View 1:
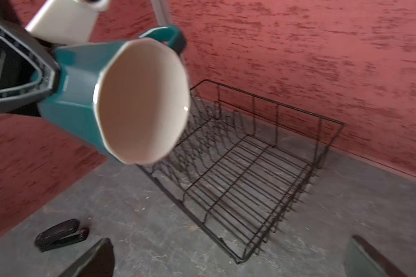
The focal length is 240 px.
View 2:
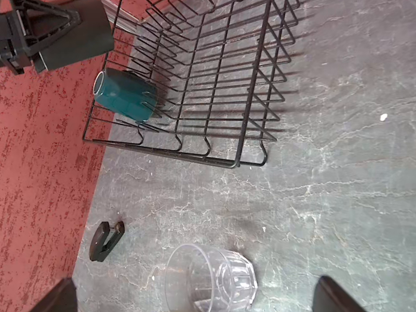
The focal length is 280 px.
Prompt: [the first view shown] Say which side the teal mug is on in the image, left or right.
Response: left

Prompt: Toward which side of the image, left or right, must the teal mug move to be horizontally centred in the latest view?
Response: right

